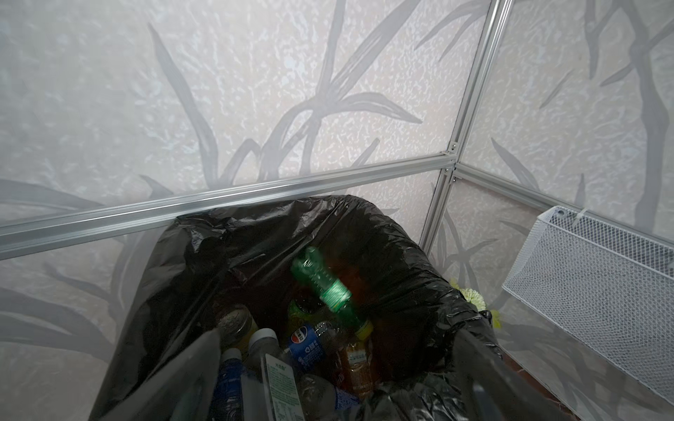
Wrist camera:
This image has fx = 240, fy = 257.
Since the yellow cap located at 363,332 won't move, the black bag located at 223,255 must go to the right in the image to meet it.
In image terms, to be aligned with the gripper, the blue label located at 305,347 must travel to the right.
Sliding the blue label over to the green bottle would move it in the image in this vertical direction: up.
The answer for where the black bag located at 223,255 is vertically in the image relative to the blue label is up.
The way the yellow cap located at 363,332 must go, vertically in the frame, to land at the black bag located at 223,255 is up.
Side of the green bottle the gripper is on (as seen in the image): right
